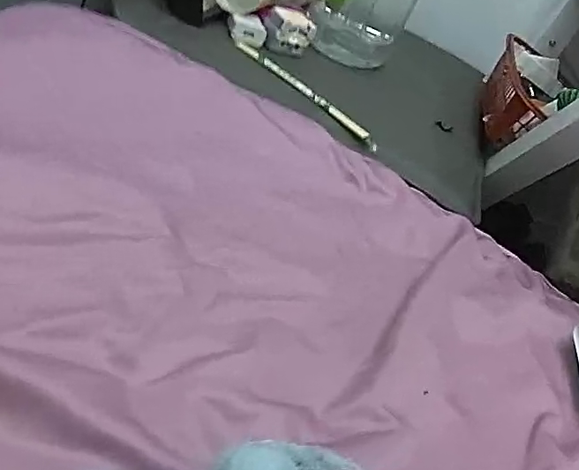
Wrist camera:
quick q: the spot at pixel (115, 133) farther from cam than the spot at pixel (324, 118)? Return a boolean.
False

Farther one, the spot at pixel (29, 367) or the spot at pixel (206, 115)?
The spot at pixel (206, 115).

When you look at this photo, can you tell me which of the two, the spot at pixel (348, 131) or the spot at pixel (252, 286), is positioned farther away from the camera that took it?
The spot at pixel (348, 131).

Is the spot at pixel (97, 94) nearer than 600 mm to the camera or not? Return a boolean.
True

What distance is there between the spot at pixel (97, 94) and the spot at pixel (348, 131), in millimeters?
256 mm.

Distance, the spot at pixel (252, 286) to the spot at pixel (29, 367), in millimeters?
154 mm.

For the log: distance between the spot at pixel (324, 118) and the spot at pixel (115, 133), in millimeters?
246 mm.

